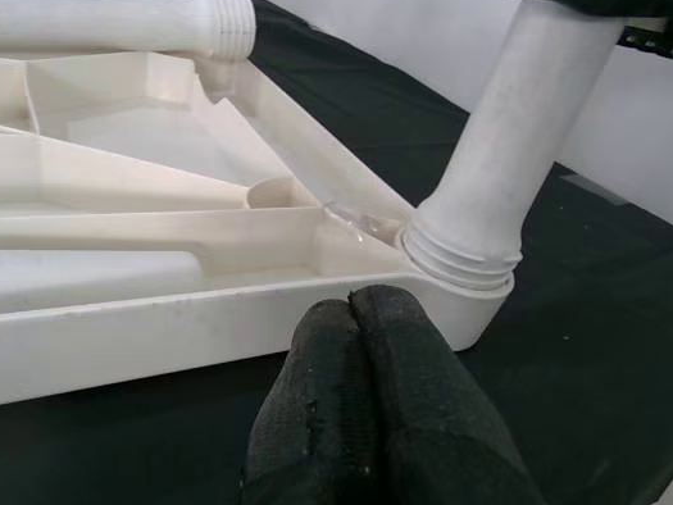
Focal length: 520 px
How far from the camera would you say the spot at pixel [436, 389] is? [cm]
The depth is 6.6 centimeters.

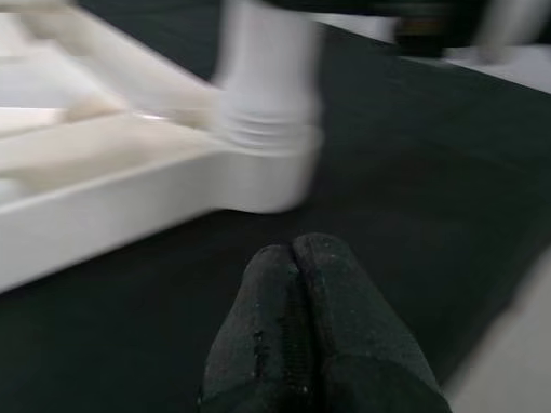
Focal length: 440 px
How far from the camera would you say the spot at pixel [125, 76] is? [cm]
The depth is 35.2 centimeters.

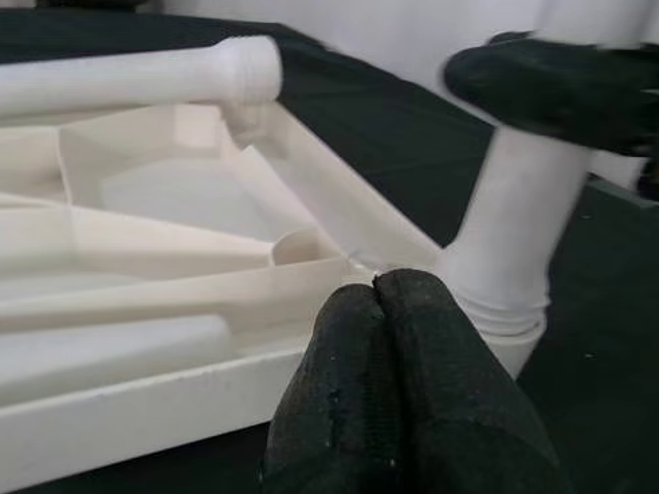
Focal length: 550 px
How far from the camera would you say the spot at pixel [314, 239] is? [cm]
The depth is 28.7 centimeters.

